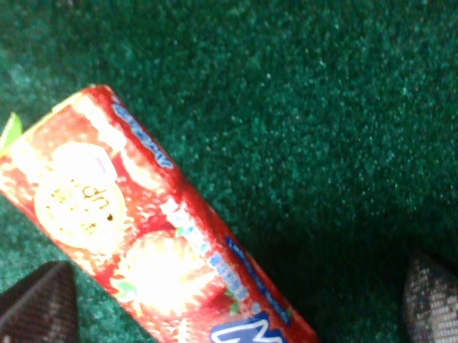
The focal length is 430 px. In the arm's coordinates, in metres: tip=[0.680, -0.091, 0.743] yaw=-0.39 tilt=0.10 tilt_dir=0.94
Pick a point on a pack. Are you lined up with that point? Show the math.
Pack: at (135, 236)
Going straight down, the gripper lands at: (239, 280)
Gap right in the image ≈ -0.024 m
Gap up in the image ≈ 0.022 m
Image right, in the arm's axes = (cos(yaw), sin(yaw)) = (cos(-0.39), sin(-0.39)) = (0.925, -0.380)
Image up, in the arm's axes = (-sin(yaw), cos(yaw)) = (0.380, 0.925)
Move = gap right × image right + gap up × image up = -0.024 × (0.925, -0.380) + 0.022 × (0.380, 0.925) = (-0.014, 0.029) m
Goal = tip + move = (0.680, -0.091) + (-0.014, 0.029) = (0.666, -0.062) m
Length of the move = √((-0.014)² + 0.029²) = 0.032 m
Lined up (within 0.02 m)? 0.032 ≥ 0.02, so no
